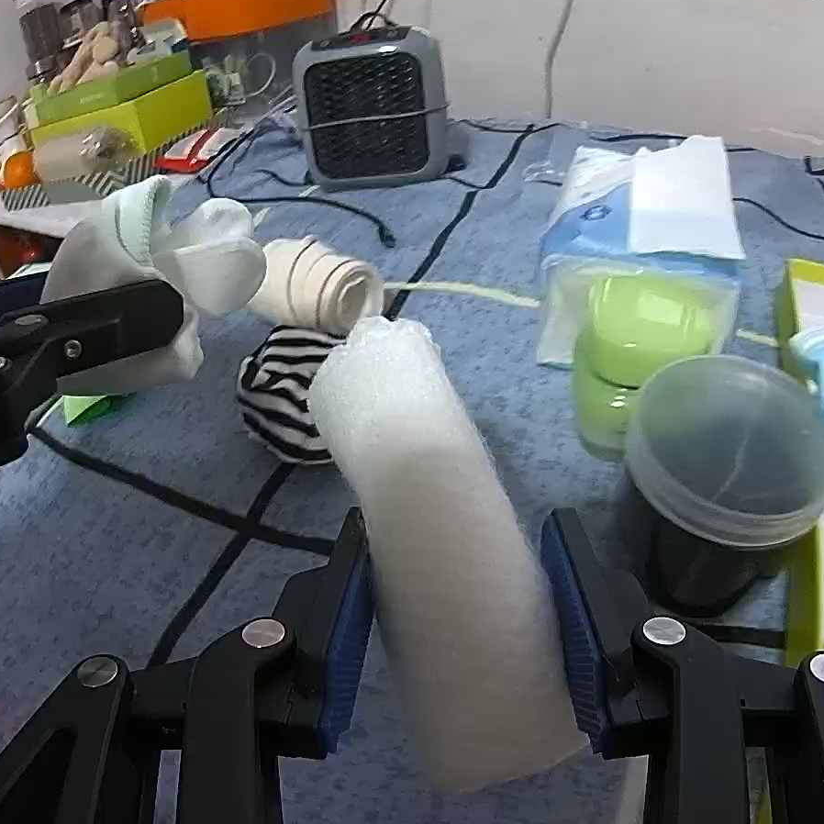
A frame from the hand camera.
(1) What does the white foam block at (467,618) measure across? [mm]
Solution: About 28 mm across.
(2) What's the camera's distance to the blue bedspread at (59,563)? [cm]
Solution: Around 18.6 cm.
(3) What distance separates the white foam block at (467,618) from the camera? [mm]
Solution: About 90 mm from the camera.
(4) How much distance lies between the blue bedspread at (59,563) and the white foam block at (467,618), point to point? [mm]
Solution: About 197 mm apart.
